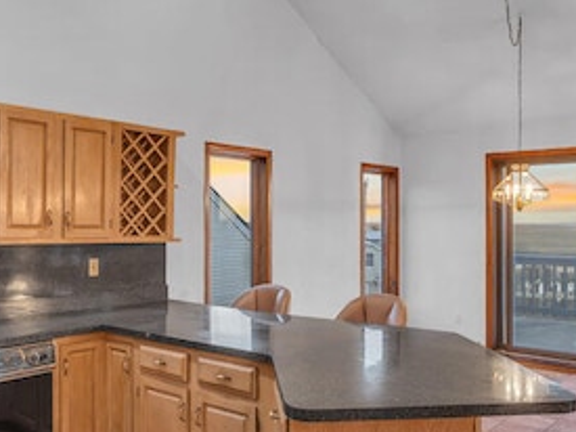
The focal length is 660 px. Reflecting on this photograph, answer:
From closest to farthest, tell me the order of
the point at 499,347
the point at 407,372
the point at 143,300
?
the point at 407,372 < the point at 143,300 < the point at 499,347

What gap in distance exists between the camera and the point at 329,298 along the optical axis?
5777 mm

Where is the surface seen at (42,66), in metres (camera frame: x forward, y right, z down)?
(3.80, -1.41, -0.86)

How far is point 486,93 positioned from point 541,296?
204 cm

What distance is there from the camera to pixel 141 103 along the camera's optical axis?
14.2 ft

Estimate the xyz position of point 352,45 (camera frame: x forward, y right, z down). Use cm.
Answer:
(559, 55, -145)

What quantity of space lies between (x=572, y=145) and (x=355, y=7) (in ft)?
7.71

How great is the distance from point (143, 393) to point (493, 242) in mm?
4183

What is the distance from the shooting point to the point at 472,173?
640 centimetres

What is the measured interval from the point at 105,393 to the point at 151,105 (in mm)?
1927

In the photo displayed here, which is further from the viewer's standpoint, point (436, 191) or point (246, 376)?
point (436, 191)

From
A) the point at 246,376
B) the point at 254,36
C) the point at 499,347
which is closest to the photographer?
the point at 246,376

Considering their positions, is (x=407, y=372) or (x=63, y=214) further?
(x=63, y=214)

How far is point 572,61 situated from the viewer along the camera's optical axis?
16.6 feet

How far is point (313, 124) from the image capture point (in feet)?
18.5

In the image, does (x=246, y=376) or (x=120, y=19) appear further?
(x=120, y=19)

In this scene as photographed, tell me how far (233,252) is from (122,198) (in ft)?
4.47

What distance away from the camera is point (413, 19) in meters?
5.02

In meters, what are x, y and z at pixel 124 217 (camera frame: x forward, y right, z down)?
(3.88, -0.96, 0.01)

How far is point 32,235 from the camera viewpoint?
3.41 meters

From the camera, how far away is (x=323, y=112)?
5739 millimetres

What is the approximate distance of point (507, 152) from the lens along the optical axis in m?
6.20

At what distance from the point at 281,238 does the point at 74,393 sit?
239cm
